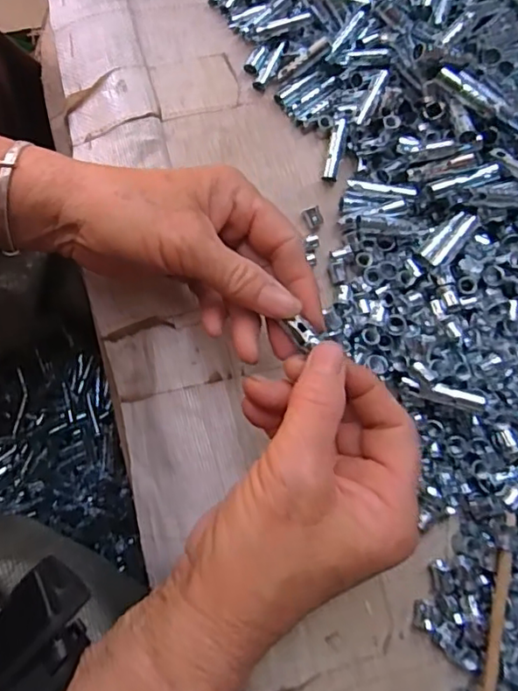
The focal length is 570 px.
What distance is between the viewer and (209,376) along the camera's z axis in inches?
13.06

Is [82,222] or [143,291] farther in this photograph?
[143,291]

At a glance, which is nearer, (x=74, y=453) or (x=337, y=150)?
(x=337, y=150)

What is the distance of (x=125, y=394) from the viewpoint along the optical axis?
35.5 cm

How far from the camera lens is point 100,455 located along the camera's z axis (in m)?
0.592

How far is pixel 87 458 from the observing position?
59.1 centimetres

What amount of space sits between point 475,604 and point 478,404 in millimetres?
99

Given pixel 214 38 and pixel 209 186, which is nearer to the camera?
pixel 209 186

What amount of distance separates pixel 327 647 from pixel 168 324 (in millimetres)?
182

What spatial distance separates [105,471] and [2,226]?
14.73 inches

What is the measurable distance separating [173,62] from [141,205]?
162mm

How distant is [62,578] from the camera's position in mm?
285

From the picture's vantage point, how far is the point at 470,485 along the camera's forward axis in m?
0.357

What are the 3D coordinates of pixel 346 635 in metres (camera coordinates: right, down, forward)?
(0.040, 0.143, 0.344)

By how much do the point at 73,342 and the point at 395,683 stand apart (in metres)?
0.417

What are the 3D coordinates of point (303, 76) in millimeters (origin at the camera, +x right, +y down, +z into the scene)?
(31, -183, 366)

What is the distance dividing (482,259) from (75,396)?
0.409 metres

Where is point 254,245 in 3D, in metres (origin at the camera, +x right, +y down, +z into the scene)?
(-0.003, -0.052, 0.285)

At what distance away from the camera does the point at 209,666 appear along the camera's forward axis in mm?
238

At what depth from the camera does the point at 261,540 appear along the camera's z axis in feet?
0.778

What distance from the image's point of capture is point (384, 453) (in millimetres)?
264

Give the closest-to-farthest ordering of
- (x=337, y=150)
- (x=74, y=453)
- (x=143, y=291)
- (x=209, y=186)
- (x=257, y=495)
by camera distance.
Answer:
(x=257, y=495) < (x=209, y=186) < (x=143, y=291) < (x=337, y=150) < (x=74, y=453)

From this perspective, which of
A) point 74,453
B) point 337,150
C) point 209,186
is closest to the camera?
point 209,186
